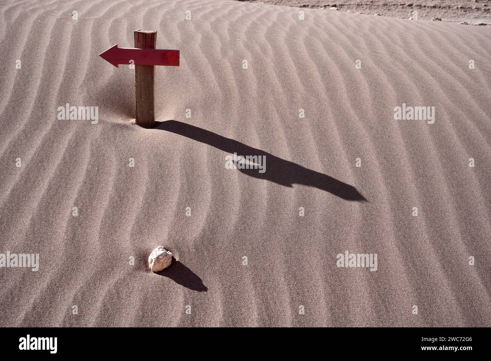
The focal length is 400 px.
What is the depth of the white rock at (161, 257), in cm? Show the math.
Edges: (160, 245), (160, 271)
Actual size ≈ 14.1 cm
Apparent size = 271 - 245 = 26 px
Distance from the camera = focal length · actual size / apparent size = 400 · 14.1 / 26 = 216.9 cm
